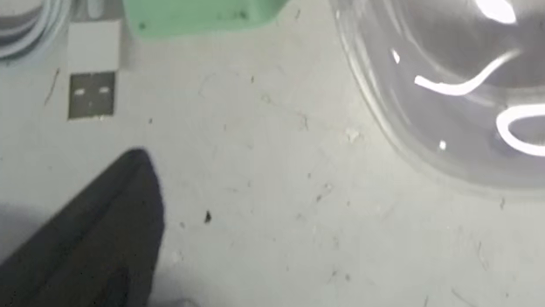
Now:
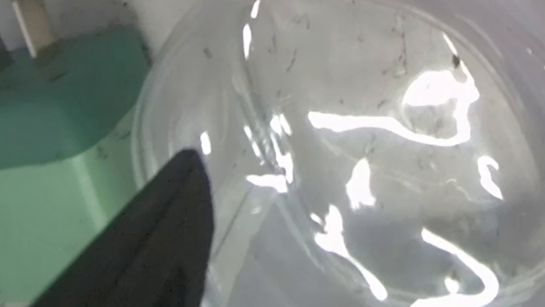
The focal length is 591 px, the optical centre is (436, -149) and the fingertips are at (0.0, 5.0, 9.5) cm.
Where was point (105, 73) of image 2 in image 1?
out of view
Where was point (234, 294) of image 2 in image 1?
[360, 29]
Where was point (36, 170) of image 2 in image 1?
out of view
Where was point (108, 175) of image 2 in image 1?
out of view
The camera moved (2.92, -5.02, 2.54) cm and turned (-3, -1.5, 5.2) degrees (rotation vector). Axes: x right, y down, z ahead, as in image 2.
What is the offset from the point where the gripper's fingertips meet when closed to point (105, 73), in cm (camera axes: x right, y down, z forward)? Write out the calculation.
Match in image 1: out of view, so can't triangulate
Depth by eye ≈ 12.9 cm
Right of the camera ≈ -7.2 cm
Down from the camera ≈ 4.6 cm
From the fingertips = (right, down, depth) - fingertips = (-7.2, 4.6, 12.9) - (0.0, 5.0, 9.5) = (-7.2, -0.4, 3.4) cm
Between the fingers? no
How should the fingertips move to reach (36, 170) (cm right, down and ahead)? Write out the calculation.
Match in image 1: out of view, so can't triangulate
Depth by eye ≈ 12.0 cm
Right of the camera ≈ -8.1 cm
Down from the camera ≈ 6.1 cm
From the fingertips = (right, down, depth) - fingertips = (-8.1, 6.1, 12.0) - (0.0, 5.0, 9.5) = (-8.1, 1.1, 2.5) cm
Between the fingers? no
